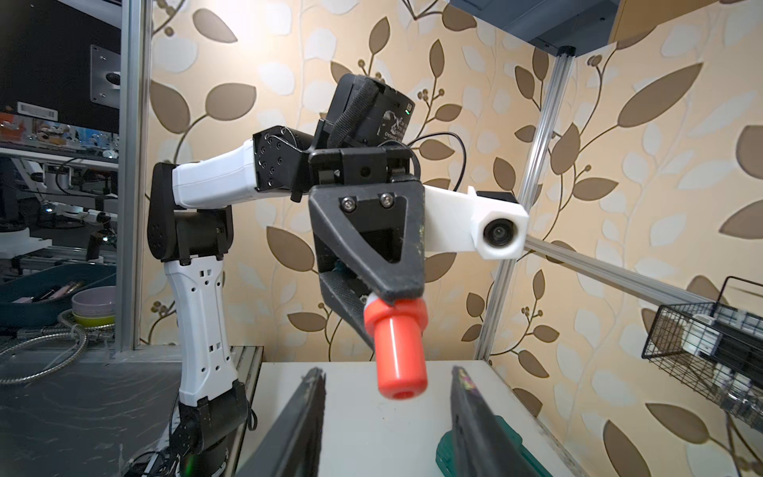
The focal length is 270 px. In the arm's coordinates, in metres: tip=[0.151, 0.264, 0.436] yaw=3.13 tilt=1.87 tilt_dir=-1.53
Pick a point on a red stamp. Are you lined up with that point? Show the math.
Red stamp: pixel (398, 350)
Where the gripper would land if it went straight down: (389, 386)
Error right in the picture: about 0.001 m
Error up in the picture: about 0.001 m
Picture right, in the arm's axes = (cos(yaw), sin(yaw)) = (cos(3.13), sin(3.13)) = (-1.000, 0.012)
Picture up, in the arm's axes = (-sin(yaw), cos(yaw)) = (-0.012, -1.000)
Move = error right * picture right + error up * picture up = 0.001 * (-1.000, 0.012) + 0.001 * (-0.012, -1.000) = (-0.001, -0.001) m
Target = tip + move = (0.151, 0.264) + (-0.001, -0.001) = (0.150, 0.263) m
Distance to move = sqrt((-0.001)^2 + (-0.001)^2) = 0.001 m
Lined up (within 0.02 m)? 0.001 < 0.02, so yes
